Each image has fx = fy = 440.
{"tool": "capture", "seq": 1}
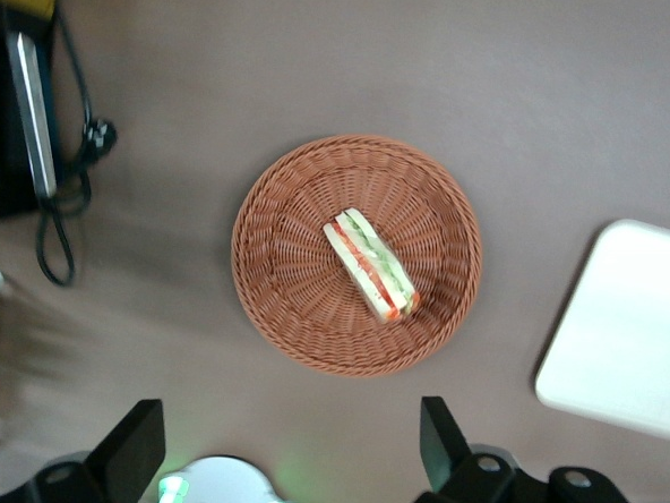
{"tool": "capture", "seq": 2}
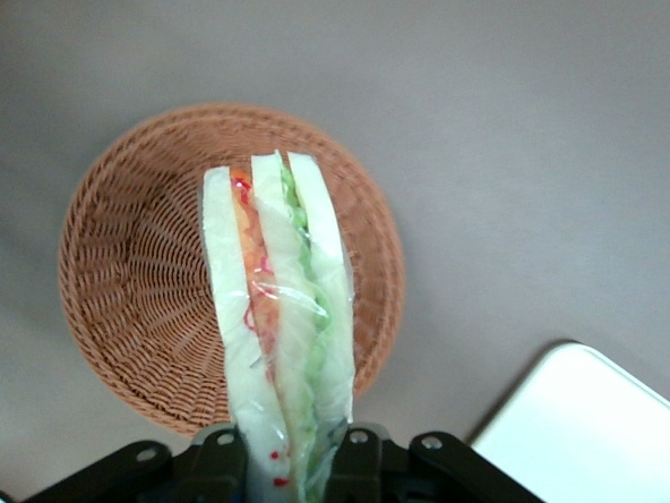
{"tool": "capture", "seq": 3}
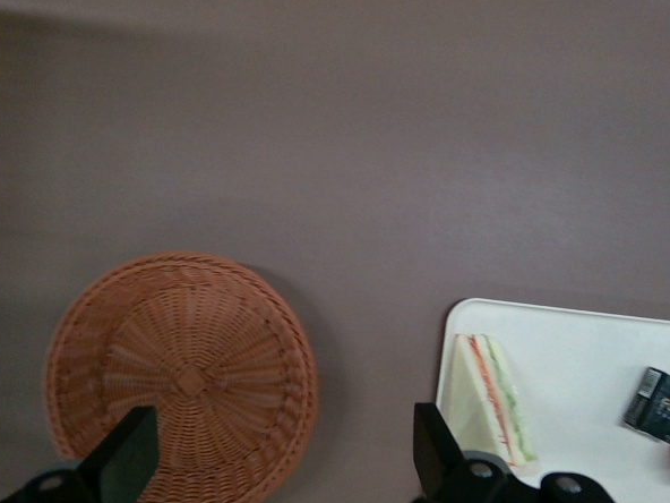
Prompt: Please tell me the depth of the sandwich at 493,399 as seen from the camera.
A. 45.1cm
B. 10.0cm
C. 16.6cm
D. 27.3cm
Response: A.

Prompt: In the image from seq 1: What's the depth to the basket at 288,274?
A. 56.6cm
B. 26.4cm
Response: A.

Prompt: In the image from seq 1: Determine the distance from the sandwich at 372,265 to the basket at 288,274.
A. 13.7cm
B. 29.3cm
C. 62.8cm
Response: A.

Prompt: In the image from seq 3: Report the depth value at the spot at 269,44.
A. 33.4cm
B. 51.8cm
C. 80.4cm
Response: B.

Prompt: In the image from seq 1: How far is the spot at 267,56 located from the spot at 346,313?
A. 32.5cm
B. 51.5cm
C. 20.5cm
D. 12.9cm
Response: A.

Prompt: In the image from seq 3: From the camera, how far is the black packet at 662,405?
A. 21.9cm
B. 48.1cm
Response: B.

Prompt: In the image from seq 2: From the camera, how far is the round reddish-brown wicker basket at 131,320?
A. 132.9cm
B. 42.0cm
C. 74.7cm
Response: B.

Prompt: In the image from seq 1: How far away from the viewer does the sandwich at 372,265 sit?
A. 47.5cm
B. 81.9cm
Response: A.

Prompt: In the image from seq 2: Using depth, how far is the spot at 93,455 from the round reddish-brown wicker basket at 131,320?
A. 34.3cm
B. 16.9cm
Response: B.

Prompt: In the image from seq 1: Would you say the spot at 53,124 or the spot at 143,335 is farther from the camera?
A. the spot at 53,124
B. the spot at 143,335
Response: B.

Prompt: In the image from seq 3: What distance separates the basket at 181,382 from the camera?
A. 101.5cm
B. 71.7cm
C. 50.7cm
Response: C.

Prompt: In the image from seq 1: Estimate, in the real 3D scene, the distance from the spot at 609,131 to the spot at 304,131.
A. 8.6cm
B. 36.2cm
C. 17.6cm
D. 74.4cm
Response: B.

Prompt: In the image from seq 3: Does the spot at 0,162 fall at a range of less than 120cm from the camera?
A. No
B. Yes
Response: B.

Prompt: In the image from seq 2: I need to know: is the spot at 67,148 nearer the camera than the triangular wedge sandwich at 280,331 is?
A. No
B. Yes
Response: A.

